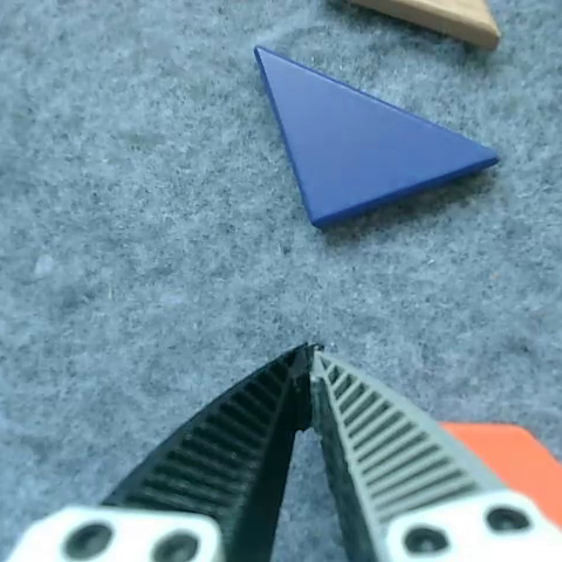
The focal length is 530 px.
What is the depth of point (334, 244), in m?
0.133
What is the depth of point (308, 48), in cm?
13.7
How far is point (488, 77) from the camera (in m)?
0.131
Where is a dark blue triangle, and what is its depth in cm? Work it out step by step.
Position in the image: (361, 152)
Edges: (322, 226), (378, 99)
Span in the image = √((378 - 322)² + (226 - 99)²) = 139 px
Real span ≈ 3.2 cm
Depth = focal length · real span / span in the image = 530 · 3.2 / 139 = 12.2 cm
